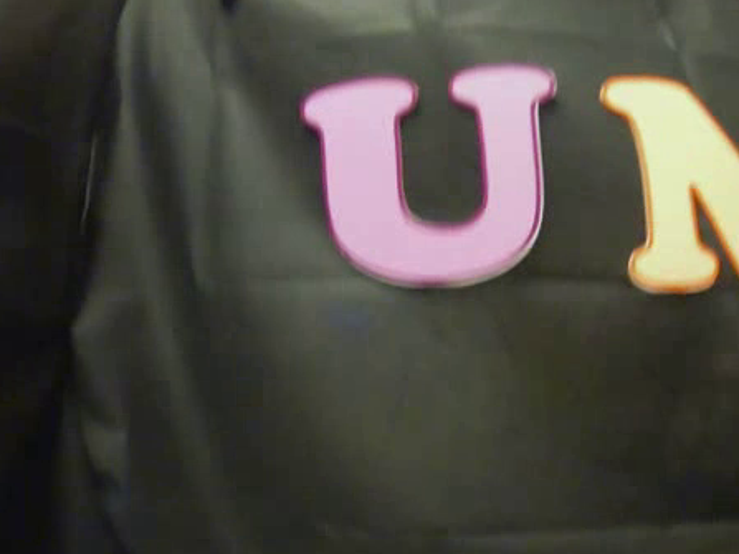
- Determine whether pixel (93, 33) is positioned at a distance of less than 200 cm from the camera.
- yes
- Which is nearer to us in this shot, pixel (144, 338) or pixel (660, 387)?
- Pixel (660, 387).
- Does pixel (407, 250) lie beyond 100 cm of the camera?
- no
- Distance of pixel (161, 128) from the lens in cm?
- It's about 72.5 cm away.
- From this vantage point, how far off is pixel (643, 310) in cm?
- 54.5 cm from the camera.
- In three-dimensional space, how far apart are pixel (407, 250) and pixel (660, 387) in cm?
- Around 35.2 cm, point to point.
